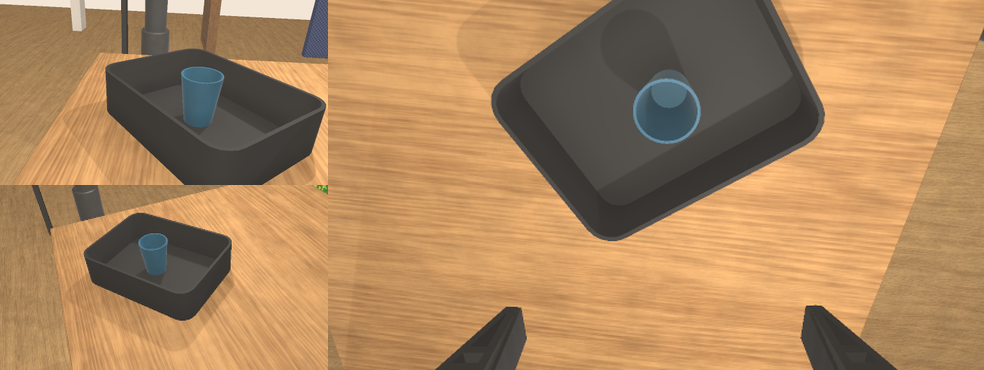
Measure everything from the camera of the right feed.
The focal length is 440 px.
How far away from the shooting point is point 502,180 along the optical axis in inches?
22.46

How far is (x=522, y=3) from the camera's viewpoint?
467 mm

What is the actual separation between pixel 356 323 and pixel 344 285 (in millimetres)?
79

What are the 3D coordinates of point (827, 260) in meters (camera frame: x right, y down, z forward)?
(0.235, 0.103, 0.599)

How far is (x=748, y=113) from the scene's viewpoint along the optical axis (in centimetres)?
50.6

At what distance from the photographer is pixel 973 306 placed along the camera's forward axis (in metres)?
1.535

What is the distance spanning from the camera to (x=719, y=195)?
0.563m

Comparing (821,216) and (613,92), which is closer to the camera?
(613,92)

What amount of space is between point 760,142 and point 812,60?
105 mm

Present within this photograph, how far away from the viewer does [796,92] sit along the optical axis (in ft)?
1.615

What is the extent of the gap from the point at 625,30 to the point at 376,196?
16.32 inches

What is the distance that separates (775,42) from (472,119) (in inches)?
14.48

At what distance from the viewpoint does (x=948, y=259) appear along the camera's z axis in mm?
1451

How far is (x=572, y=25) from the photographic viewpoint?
474 mm

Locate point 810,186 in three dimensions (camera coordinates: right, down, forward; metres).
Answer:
(0.193, 0.001, 0.548)

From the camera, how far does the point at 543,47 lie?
0.487 meters

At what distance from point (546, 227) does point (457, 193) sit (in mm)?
126

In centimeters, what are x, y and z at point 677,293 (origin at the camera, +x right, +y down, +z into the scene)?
(3.1, 15.8, 64.2)

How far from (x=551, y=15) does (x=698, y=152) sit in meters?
0.229
